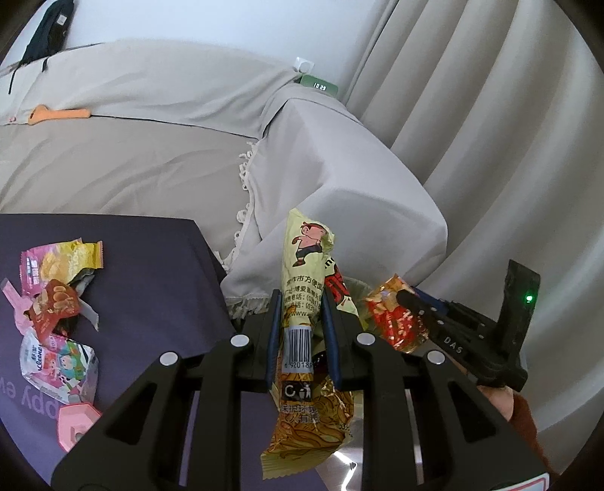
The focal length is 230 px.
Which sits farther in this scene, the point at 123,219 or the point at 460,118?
the point at 460,118

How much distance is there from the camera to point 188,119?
2.100ft

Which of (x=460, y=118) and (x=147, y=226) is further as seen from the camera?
(x=460, y=118)

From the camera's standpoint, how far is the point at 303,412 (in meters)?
0.075

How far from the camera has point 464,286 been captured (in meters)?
0.337

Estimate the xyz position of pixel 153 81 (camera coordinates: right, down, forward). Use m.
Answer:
(-0.497, -0.544, 0.527)

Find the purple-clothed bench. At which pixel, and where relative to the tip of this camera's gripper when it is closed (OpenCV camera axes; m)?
[150, 302], offset (-0.168, 0.034, 0.086)

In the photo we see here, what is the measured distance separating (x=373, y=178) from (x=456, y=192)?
20.8 centimetres

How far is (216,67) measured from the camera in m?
0.577

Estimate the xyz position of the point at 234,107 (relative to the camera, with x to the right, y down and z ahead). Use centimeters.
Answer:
(-22.2, -45.5, 67.4)

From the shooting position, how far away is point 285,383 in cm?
8.3

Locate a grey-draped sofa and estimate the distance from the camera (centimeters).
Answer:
(132, 162), 40.6 centimeters

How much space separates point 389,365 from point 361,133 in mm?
555

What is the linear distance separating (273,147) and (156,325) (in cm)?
49.5

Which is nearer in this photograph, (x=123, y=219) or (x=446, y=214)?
(x=123, y=219)

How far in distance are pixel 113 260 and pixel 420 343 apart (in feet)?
1.269

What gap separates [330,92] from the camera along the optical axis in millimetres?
762

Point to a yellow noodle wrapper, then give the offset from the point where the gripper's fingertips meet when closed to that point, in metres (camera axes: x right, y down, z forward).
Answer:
(305, 264), offset (0.003, -0.023, -0.014)

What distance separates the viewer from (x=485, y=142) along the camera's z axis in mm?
293

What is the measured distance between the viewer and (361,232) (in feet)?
1.067
